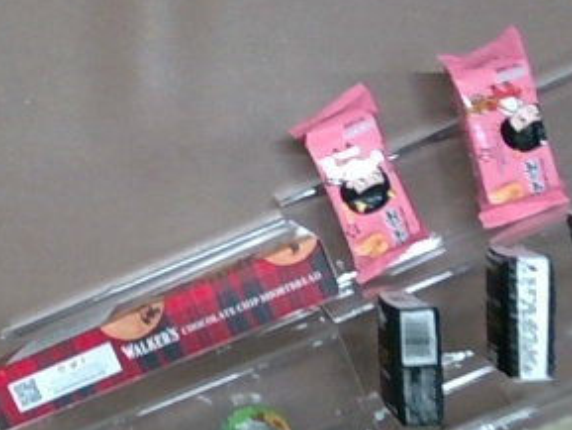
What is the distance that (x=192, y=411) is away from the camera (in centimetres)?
57.0

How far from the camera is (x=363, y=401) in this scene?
579 millimetres

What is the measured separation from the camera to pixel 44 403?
1.539ft

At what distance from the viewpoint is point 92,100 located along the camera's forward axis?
1.899 ft

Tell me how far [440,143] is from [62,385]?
0.33 m

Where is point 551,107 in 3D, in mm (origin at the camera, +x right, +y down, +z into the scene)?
(195, -78, 608)

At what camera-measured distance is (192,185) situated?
23.06 inches

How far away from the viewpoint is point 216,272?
0.49m

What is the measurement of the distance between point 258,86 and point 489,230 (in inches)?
8.06

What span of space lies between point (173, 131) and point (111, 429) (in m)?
0.23

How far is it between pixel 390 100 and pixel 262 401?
24.7cm

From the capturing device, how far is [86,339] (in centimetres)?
47.2

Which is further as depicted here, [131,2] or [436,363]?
[131,2]

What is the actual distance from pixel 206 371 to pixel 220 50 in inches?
9.59

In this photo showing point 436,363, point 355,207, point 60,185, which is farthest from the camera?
point 60,185

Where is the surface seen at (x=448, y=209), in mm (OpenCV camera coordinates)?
(121, -3, 599)

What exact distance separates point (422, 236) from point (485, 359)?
0.13 m

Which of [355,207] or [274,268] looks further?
[355,207]

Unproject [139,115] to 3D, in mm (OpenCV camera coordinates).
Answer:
(-112, -75, 582)

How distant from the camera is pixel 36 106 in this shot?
1.888ft

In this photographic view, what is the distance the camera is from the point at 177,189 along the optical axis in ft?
1.92

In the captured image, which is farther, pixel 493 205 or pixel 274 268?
pixel 493 205

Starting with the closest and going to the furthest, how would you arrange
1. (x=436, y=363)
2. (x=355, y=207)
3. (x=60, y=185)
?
(x=436, y=363)
(x=355, y=207)
(x=60, y=185)
